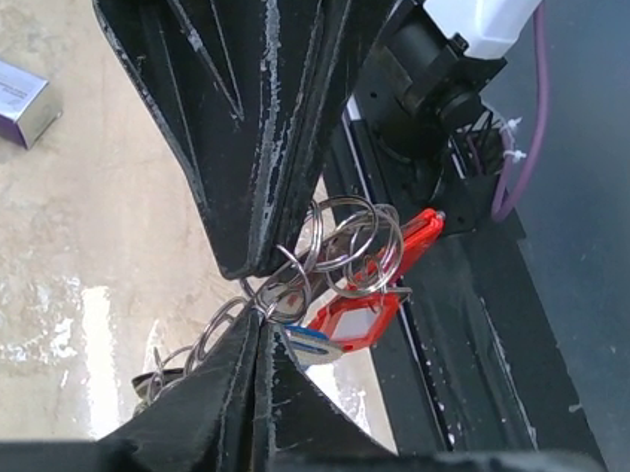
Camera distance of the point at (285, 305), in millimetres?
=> 154 millimetres.
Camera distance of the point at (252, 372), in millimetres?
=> 106 millimetres.
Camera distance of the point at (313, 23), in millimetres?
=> 114 millimetres.
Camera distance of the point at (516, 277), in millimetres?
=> 499 millimetres.
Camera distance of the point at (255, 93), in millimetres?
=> 121 millimetres.
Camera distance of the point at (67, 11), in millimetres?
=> 555 millimetres.
